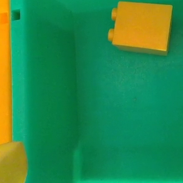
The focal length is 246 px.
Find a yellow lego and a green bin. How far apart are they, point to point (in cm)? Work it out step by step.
Yellow lego: at (142, 27), depth ~ 17.1 cm
Green bin: at (43, 67), depth ~ 16.1 cm
Offset across the image ~ 7.2 cm
Depth offset = 17.1 - 16.1 = 1.0 cm
Distance = sqrt(offset across the image**2 + depth offset**2) = sqrt(7.2**2 + 1.0**2) = 7.3 cm
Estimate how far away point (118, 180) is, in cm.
19.5
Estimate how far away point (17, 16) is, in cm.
14.7
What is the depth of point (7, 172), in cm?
7.8
